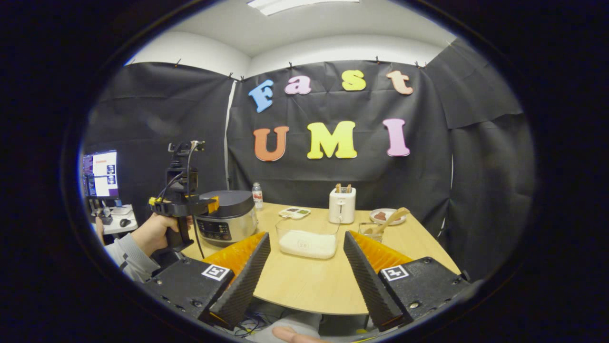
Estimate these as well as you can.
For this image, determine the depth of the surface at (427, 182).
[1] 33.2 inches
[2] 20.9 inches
[1]
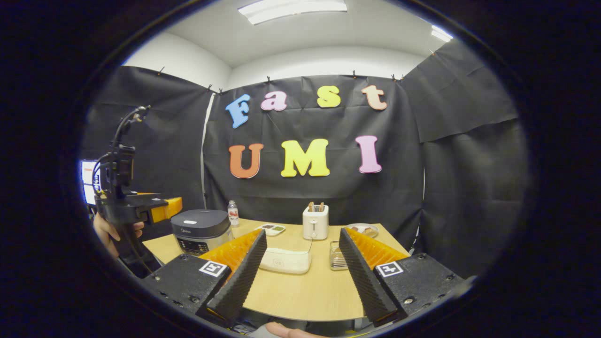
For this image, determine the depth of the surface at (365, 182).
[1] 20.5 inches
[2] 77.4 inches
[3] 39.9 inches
[3]
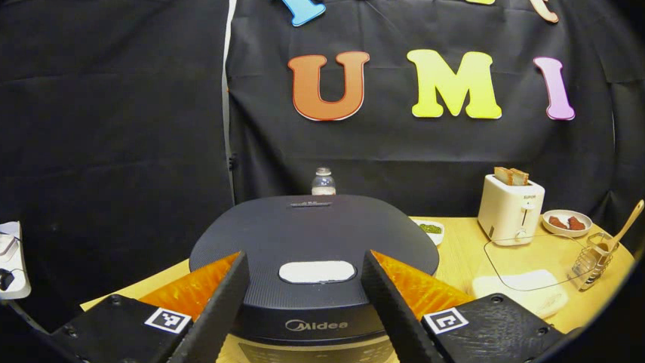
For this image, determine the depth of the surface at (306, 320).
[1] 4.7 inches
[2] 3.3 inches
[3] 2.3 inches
[1]
